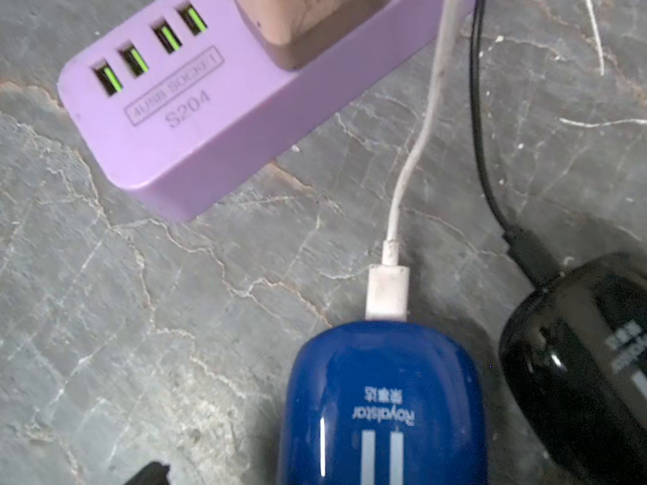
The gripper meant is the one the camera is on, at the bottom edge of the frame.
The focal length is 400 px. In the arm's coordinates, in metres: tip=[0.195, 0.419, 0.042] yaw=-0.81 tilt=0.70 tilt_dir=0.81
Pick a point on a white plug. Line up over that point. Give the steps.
White plug: pixel (387, 290)
Going straight down, the gripper lands at: (361, 481)
Gap right in the image ~ 0.007 m
Gap up in the image ~ 0.047 m
Image right, in the arm's axes = (cos(yaw), sin(yaw)) = (cos(-0.81), sin(-0.81)) = (0.689, -0.724)
Image up, in the arm's axes = (-sin(yaw), cos(yaw)) = (0.724, 0.689)
Move = gap right * image right + gap up * image up = 0.007 * (0.689, -0.724) + 0.047 * (0.724, 0.689) = (0.039, 0.027) m
New position = tip + move = (0.195, 0.419) + (0.039, 0.027) = (0.234, 0.446) m
Length of the move = sqrt(0.039**2 + 0.027**2) = 0.047 m
Already lined up (within 0.02 m)? 0.047 >= 0.02, so no
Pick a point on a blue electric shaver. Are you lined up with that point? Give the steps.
Blue electric shaver: pixel (380, 451)
Going straight down, the gripper lands at: (361, 481)
Gap right in the image ~ 0.005 m
Gap up in the image ~ 0.008 m
Image right, in the arm's axes = (cos(yaw), sin(yaw)) = (cos(-0.81), sin(-0.81)) = (0.689, -0.724)
Image up, in the arm's axes = (-sin(yaw), cos(yaw)) = (0.724, 0.689)
Move = gap right * image right + gap up * image up = 0.005 * (0.689, -0.724) + 0.008 * (0.724, 0.689) = (0.009, 0.002) m
New position = tip + move = (0.195, 0.419) + (0.009, 0.002) = (0.204, 0.421) m
Length of the move = sqrt(0.009**2 + 0.002**2) = 0.009 m
Lined up (within 0.02 m)? 0.009 < 0.02, so yes
